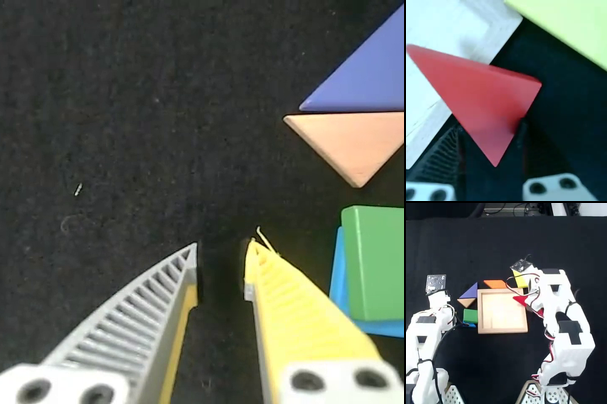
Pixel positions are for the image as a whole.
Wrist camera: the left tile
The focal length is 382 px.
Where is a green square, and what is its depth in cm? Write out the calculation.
Pixel: (396, 262)
Endpoints: (393, 208), (402, 319)
Size in pixels = sqrt((402 - 393)**2 + (319 - 208)**2) = 111 px
True size ~ 3.5 cm
Depth = focal length * true size / size in pixels = 382 * 3.5 / 111 = 12.0 cm
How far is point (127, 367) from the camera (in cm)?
7.7
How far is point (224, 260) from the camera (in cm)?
13.4
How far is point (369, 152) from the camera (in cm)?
12.5
